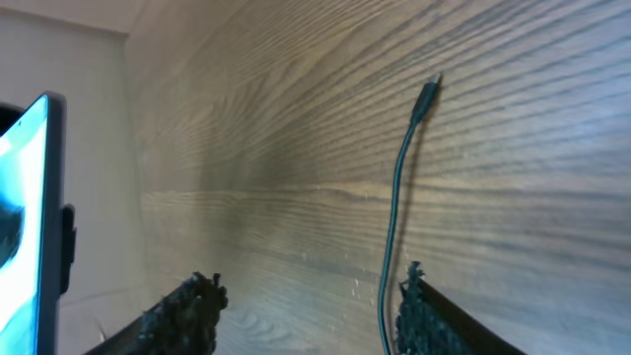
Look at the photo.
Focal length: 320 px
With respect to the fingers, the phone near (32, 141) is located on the left.
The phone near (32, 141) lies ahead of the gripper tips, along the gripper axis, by 3.0 in.
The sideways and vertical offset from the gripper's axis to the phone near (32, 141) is 5.5 in left and 0.9 in up.
